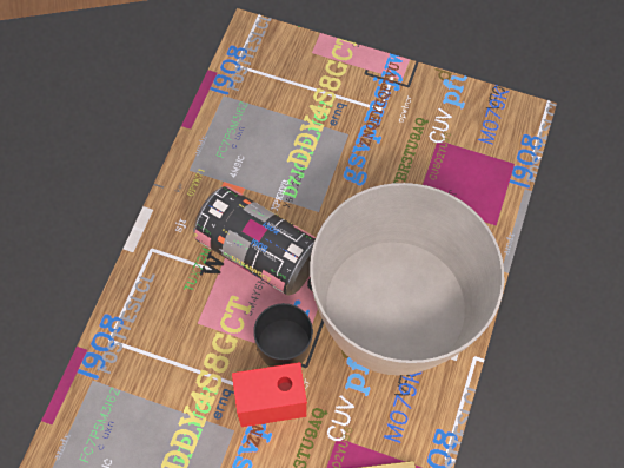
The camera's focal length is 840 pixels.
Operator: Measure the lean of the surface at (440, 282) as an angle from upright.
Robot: around 90 deg
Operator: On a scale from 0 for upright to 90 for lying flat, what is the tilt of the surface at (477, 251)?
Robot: around 9 deg
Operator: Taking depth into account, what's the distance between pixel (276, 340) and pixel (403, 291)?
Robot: around 14.4 centimetres
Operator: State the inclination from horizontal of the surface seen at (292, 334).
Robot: around 0 deg
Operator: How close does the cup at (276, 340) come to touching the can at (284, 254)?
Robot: around 1.7 centimetres
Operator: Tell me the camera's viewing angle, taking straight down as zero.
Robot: around 25 deg
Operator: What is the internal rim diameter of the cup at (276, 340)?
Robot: around 5.5 centimetres
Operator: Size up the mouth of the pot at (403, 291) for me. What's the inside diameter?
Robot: around 17.7 centimetres
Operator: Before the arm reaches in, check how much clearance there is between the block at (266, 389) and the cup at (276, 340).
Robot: around 0.8 centimetres
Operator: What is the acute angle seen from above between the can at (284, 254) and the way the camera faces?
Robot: around 60 deg
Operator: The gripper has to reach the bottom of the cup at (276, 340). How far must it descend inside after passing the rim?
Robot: around 4.1 centimetres
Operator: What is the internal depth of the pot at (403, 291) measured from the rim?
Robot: around 9.9 centimetres
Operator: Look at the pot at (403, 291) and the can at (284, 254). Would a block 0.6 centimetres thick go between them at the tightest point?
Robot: yes
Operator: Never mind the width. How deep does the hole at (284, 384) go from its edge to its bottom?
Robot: around 2.1 centimetres
